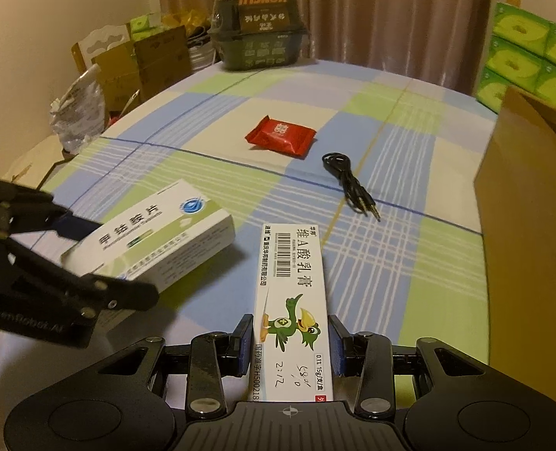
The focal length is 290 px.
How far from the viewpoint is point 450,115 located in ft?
1.335

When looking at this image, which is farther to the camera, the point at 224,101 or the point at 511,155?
the point at 224,101

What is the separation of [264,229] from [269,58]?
1.693ft

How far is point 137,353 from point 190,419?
0.033m

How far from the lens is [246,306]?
19.3 cm

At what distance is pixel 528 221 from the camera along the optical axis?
0.459ft

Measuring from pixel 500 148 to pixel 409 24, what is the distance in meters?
1.271

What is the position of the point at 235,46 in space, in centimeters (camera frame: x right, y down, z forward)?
(-8.8, -36.5, 50.9)

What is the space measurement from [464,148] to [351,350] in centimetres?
36.7

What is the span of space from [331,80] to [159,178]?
0.374 metres

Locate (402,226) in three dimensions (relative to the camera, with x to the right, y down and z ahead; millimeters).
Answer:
(109, -1, 240)

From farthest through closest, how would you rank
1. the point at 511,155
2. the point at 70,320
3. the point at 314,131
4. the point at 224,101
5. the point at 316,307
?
1. the point at 224,101
2. the point at 314,131
3. the point at 511,155
4. the point at 316,307
5. the point at 70,320

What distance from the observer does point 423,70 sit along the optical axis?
1.152 m

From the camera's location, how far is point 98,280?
0.127 meters

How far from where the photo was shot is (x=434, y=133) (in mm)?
357

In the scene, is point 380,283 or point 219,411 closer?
point 219,411

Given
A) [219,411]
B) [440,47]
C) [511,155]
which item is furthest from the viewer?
[440,47]

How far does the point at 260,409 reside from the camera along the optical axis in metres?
0.053

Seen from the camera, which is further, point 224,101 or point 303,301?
point 224,101

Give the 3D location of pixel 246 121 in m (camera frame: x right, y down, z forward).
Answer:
(-0.044, -0.145, 0.385)

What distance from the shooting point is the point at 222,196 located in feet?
0.905

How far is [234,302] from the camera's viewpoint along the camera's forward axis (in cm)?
19.6

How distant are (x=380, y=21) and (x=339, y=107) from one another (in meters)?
1.147
